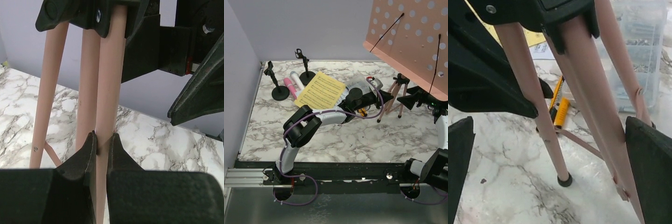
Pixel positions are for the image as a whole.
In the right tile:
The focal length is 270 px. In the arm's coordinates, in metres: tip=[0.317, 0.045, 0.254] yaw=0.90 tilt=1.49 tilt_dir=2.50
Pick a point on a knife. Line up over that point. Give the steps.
Knife: pixel (560, 110)
Where the gripper would land: (608, 209)
Gap right in the picture ≈ -0.056 m
Gap up in the picture ≈ 0.143 m
Picture right, in the arm's axes = (cos(yaw), sin(yaw)) = (cos(0.90), sin(0.90)) = (0.622, 0.783)
Picture up, in the arm's axes = (-sin(yaw), cos(yaw)) = (-0.783, 0.622)
Move = gap right × picture right + gap up × picture up = -0.056 × (0.622, 0.783) + 0.143 × (-0.783, 0.622) = (-0.147, 0.045) m
Goal = tip + move = (0.317, 0.045) + (-0.147, 0.045) = (0.170, 0.090) m
Distance to move = √((-0.147)² + 0.045²) = 0.154 m
Already lined up (within 0.02 m)? 0.154 ≥ 0.02, so no
